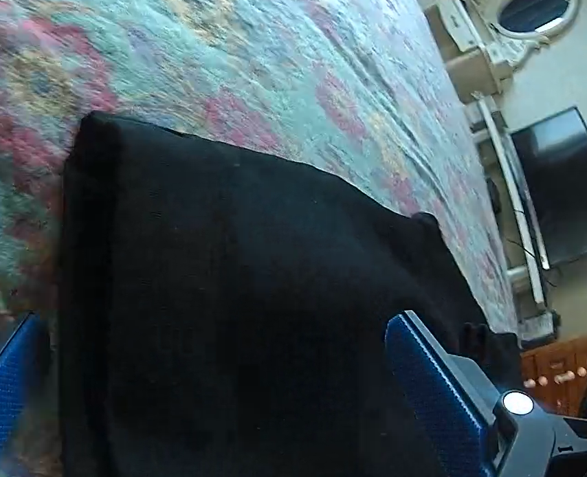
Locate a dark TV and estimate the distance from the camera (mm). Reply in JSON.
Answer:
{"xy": [566, 185], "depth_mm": 1905}

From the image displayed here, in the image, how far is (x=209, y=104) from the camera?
188 millimetres

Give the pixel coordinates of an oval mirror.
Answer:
[509,22]

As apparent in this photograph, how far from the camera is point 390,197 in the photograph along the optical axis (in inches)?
14.50

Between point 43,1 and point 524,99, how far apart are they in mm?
2963

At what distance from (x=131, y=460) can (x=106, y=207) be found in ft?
0.246

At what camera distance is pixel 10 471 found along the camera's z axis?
3.03 inches

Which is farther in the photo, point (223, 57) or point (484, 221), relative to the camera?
point (484, 221)

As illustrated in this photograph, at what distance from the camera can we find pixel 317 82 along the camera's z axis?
31.0 centimetres

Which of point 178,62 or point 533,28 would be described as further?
point 533,28

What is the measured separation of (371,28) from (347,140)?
356 millimetres

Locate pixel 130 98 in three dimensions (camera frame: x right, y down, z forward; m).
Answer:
(-0.062, -0.054, 0.147)

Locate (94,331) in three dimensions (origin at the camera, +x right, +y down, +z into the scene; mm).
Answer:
(-54, 27, 106)

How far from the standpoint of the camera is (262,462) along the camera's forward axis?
0.131 metres

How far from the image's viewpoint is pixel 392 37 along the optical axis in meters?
0.707

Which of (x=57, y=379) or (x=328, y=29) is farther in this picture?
(x=328, y=29)

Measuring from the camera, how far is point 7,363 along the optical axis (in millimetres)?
74

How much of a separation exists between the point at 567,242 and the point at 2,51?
2287 millimetres

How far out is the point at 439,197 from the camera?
0.550m
